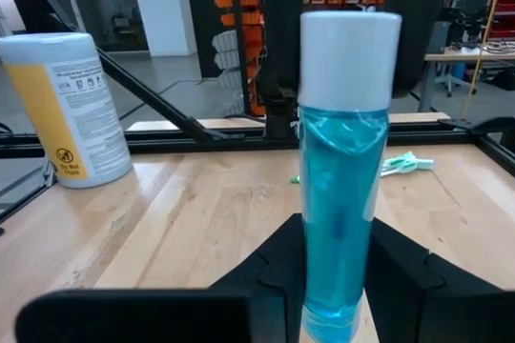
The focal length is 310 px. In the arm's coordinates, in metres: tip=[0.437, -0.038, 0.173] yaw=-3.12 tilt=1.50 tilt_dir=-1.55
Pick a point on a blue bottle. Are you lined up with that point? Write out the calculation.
Blue bottle: pixel (349, 38)
Where the gripper would land, going straight down: below the image
Offset right in the image ~ 0.002 m
Offset up in the image ~ -0.021 m (as if seen from straight overhead; perspective puts the point's pixel above the landing spot)
Image right, in the arm's axes = (cos(yaw), sin(yaw)) = (cos(-3.12), sin(-3.12)) = (-1.000, -0.022)
Image up, in the arm's axes = (-sin(yaw), cos(yaw)) = (0.022, -1.000)
Move = offset right * image right + offset up * image up = 0.002 * (-1.000, -0.022) + (-0.021) * (0.022, -1.000) = (-0.002, 0.021) m
New position = tip + move = (0.437, -0.038) + (-0.002, 0.021) = (0.435, -0.017) m
Distance to move = sqrt((-0.002)**2 + 0.021**2) = 0.021 m
Lined up (within 0.02 m)? 0.021 >= 0.02, so no
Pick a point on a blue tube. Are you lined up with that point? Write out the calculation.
Blue tube: pixel (342, 136)
Where the gripper would land, going straight down: below the image
Offset right in the image ~ 0.000 m
Offset up in the image ~ -0.024 m (as if seen from straight overhead; perspective puts the point's pixel above the landing spot)
Image right, in the arm's axes = (cos(yaw), sin(yaw)) = (cos(-3.12), sin(-3.12)) = (-1.000, -0.022)
Image up, in the arm's axes = (-sin(yaw), cos(yaw)) = (0.022, -1.000)
Move = offset right * image right + offset up * image up = 0.000 * (-1.000, -0.022) + (-0.024) * (0.022, -1.000) = (-0.001, 0.024) m
New position = tip + move = (0.437, -0.038) + (-0.001, 0.024) = (0.436, -0.014) m
Distance to move = sqrt((-0.001)**2 + 0.024**2) = 0.024 m
Lined up (within 0.02 m)? 0.024 >= 0.02, so no
